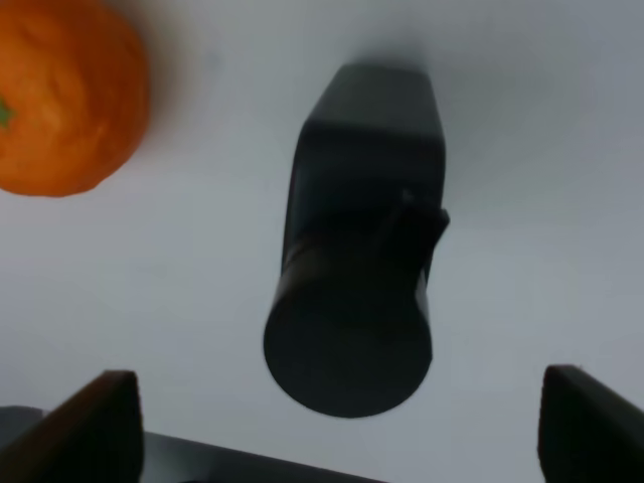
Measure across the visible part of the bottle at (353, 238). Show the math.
Real span ≈ 3.5 cm
Edges: (283, 230), (433, 249)
Span in pixels = sqrt((433 - 283)^2 + (249 - 230)^2) = 151 px
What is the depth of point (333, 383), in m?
0.11
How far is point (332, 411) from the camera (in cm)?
11.7
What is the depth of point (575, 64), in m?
0.22
